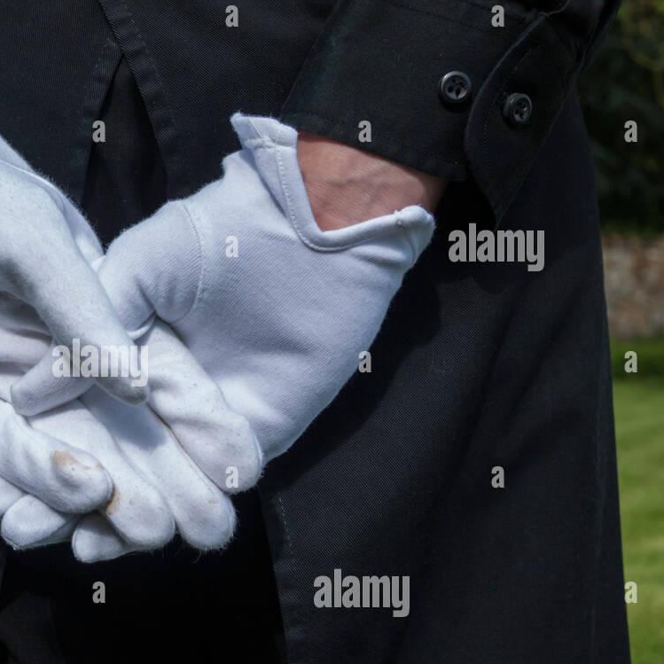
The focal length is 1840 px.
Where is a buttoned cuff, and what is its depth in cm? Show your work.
Position in the image: (434, 83)
Opposite edges: (310, 54), (559, 112)
Size in pixels = √((559 − 310)² + (112 − 54)²) = 256 px
Real size ≈ 10.2 cm
Depth = focal length × real size / size in pixels = 1840 × 10.2 / 256 = 73.3 cm
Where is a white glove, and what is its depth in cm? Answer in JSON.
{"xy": [250, 294], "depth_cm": 74.4}
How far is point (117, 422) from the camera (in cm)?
74.7
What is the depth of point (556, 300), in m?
0.81
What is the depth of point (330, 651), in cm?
77.8
